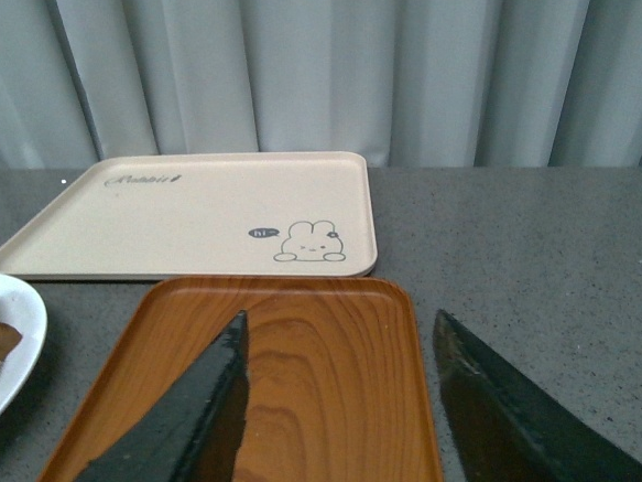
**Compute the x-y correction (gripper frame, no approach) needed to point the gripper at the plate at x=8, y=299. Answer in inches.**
Left 9.6 in, then down 6.4 in

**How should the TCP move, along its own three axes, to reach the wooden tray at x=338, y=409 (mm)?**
Right 19 mm, then down 180 mm, then forward 111 mm

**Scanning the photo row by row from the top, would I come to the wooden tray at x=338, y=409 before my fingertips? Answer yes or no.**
No

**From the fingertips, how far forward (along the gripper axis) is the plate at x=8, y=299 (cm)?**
20.0 cm

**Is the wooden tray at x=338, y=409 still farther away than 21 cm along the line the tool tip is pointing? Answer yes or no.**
No

